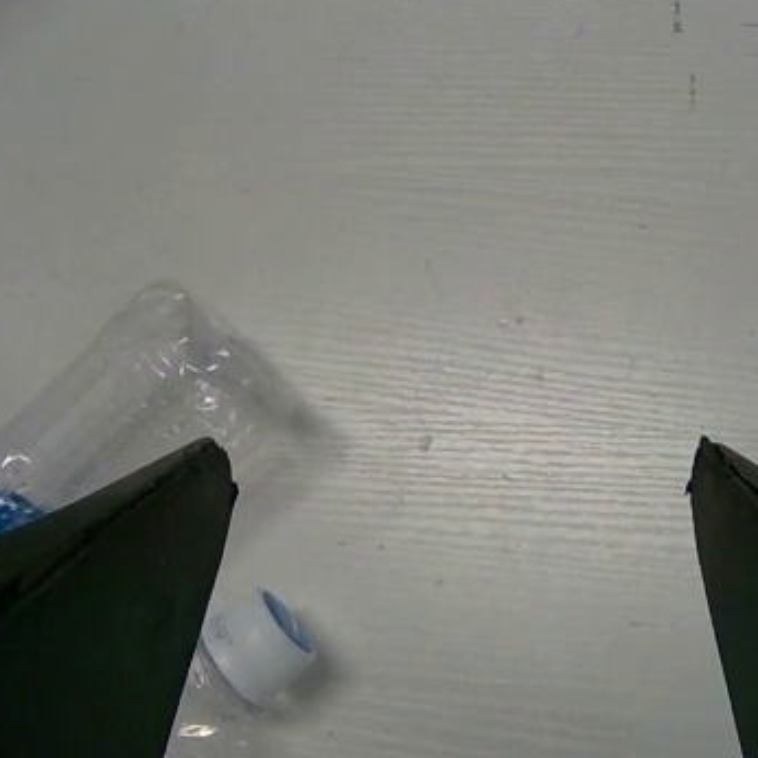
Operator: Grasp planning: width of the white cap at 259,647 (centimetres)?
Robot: roughly 3.2 centimetres
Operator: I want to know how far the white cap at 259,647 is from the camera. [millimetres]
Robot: The white cap at 259,647 sits about 254 millimetres away.
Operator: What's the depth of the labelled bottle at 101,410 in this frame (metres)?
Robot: Somewhere near 0.322 metres.
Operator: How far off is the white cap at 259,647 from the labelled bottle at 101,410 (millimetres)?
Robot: Roughly 123 millimetres.
